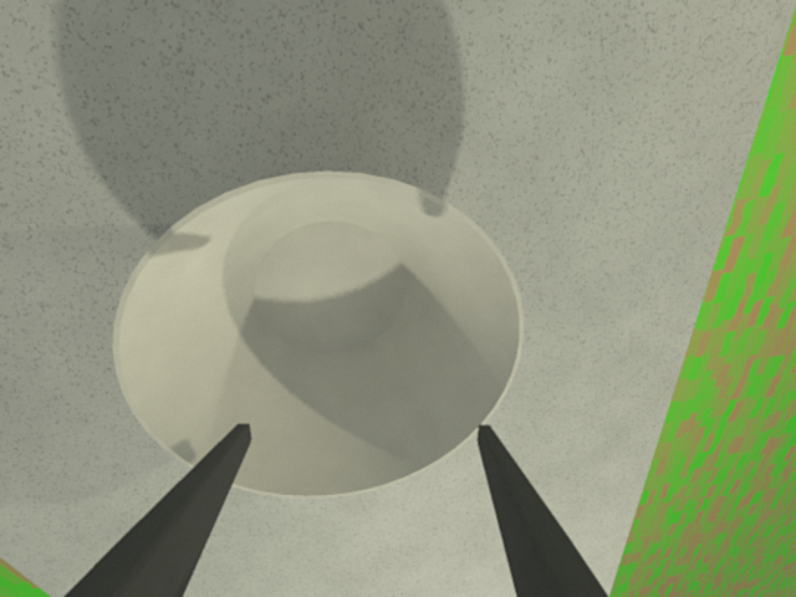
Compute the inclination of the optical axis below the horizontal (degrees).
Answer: roughly 59°
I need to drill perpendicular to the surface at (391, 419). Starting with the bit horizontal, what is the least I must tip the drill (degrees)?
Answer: roughly 27°
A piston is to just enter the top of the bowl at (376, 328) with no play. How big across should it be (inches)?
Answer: roughly 7 in
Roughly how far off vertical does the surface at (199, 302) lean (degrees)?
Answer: roughly 28°
